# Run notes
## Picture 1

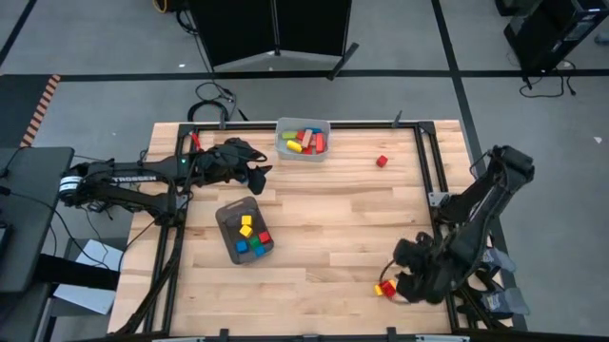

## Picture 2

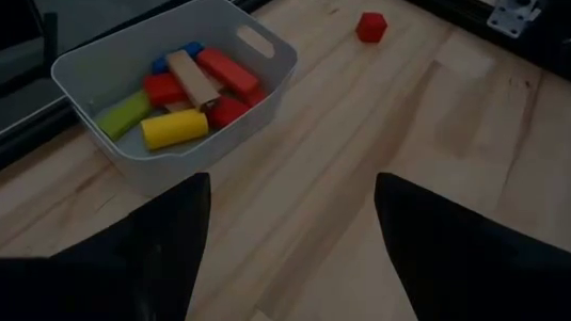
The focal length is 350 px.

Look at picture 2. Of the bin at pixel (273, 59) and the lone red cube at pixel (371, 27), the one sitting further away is the lone red cube.
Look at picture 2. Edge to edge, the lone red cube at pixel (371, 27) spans 1.6 inches.
